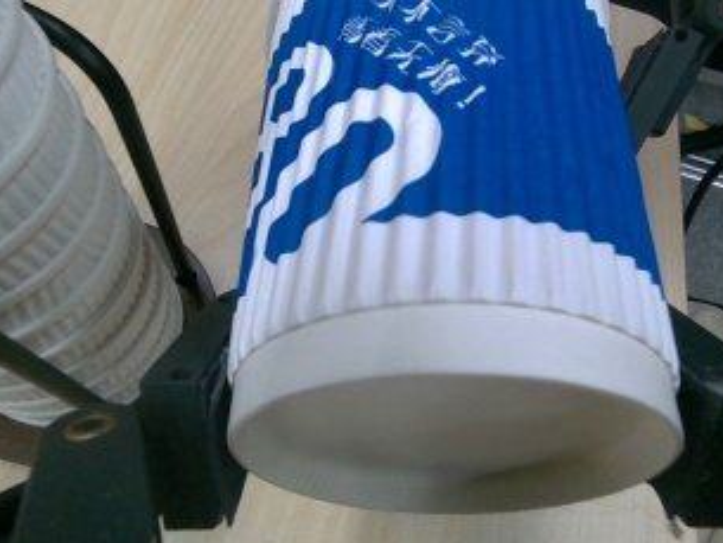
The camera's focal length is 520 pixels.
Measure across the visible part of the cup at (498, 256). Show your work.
Actual span ≈ 5.4 cm
Endpoints: (245, 256), (655, 256)
Span in pixels = 655 - 245 = 410 px
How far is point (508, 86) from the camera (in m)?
0.07
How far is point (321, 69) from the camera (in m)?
0.07
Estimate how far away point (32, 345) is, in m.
0.13
